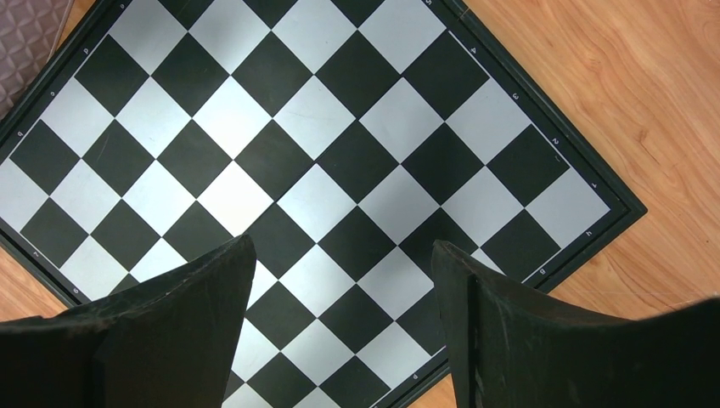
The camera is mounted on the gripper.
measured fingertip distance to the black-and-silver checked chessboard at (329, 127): 0.09 m
